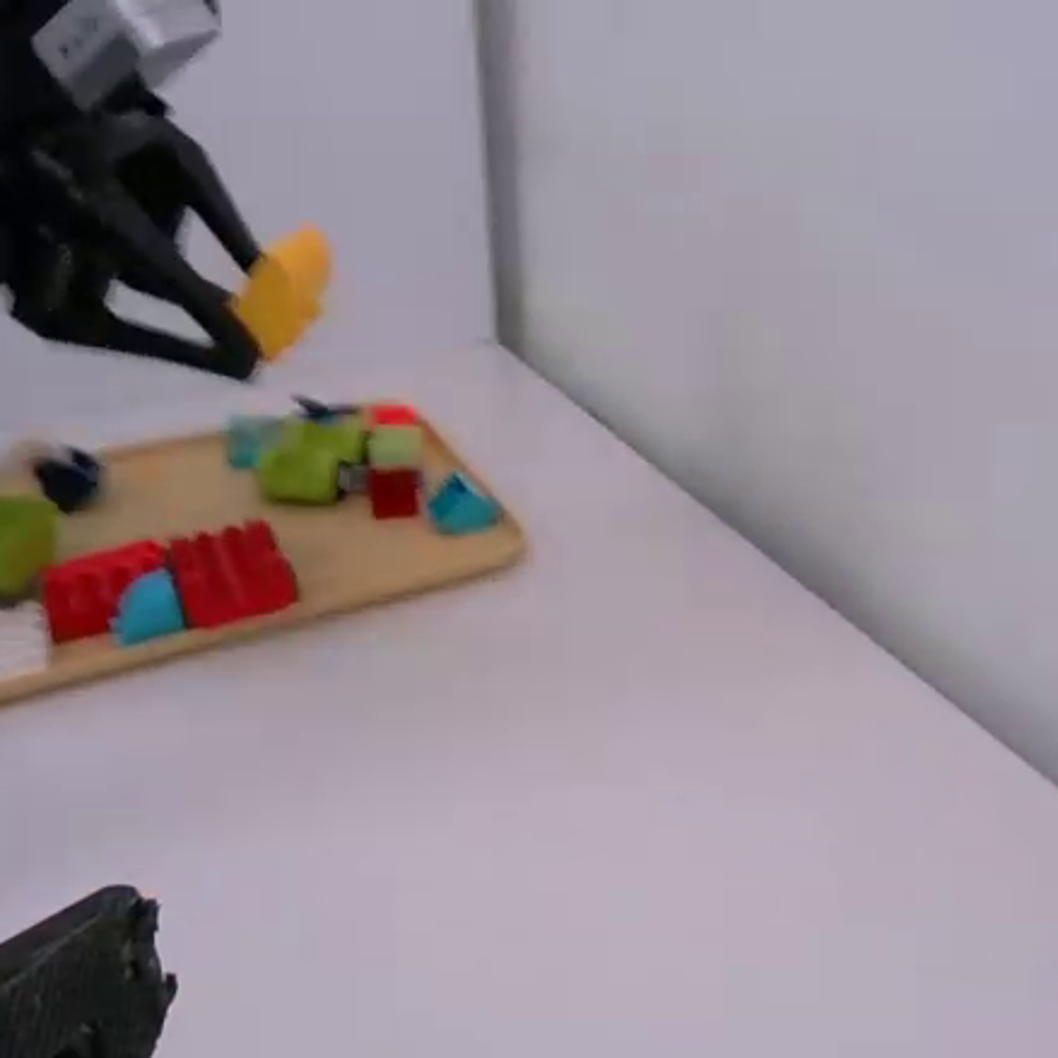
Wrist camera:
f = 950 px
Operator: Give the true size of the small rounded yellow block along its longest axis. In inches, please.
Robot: 1.9 inches
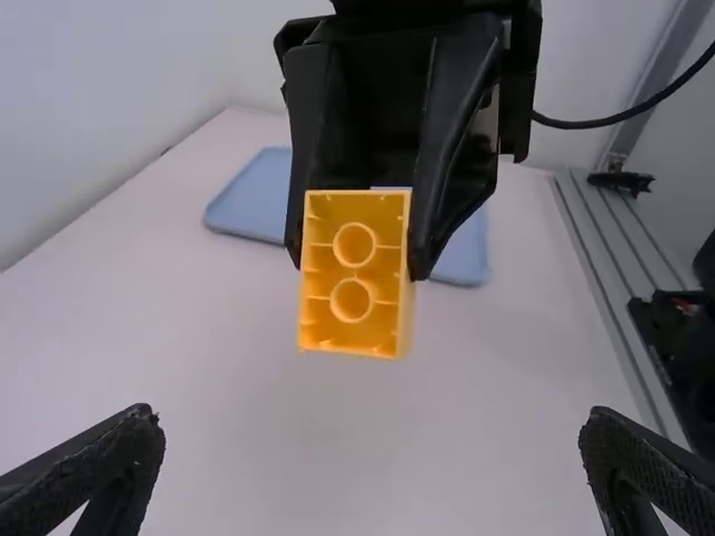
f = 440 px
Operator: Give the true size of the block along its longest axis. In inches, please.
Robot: 1.8 inches
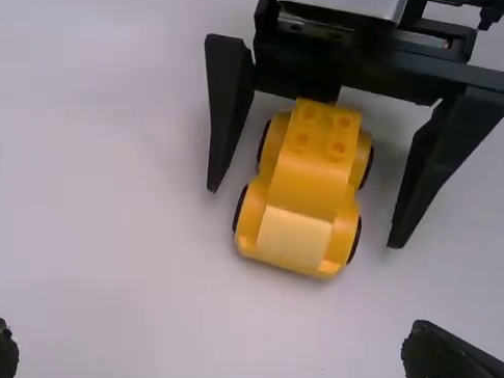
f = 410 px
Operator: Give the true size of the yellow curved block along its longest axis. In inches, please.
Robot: 3.2 inches
